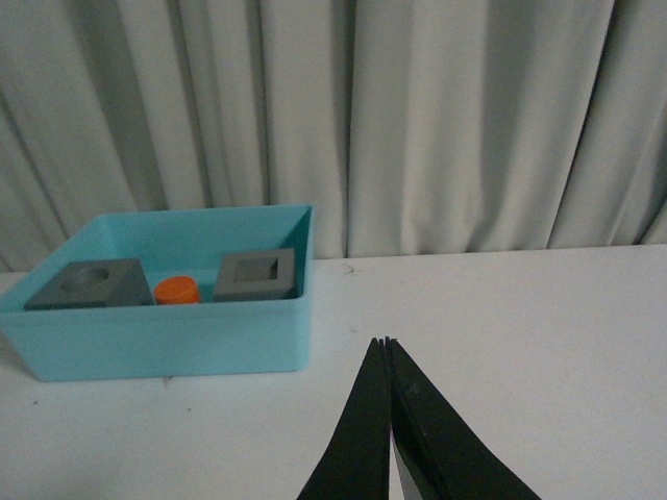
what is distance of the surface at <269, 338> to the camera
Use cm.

42.7

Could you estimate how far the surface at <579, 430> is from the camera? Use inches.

15.2

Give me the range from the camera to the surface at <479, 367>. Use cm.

45.9

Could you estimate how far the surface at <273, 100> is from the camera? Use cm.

52.2

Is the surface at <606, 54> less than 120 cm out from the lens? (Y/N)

Y

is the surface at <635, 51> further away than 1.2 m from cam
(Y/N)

N

